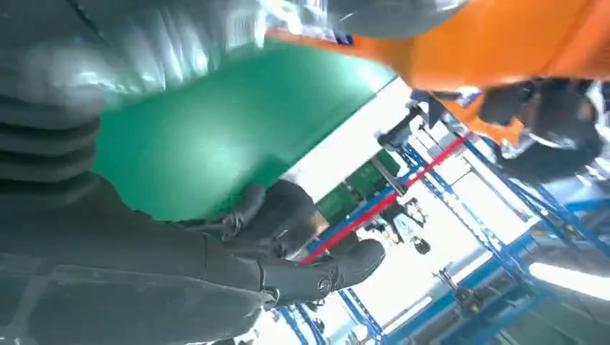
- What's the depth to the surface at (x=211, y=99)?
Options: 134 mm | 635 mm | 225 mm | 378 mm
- 378 mm
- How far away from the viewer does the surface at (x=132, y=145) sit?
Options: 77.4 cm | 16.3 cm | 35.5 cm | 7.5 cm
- 35.5 cm
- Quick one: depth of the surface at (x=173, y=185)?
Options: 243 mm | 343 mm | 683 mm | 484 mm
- 484 mm
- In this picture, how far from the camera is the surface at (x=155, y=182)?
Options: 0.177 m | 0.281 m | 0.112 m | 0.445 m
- 0.445 m
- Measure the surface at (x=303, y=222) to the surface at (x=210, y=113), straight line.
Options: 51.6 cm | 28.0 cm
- 51.6 cm
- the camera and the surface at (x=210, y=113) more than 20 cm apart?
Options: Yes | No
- Yes
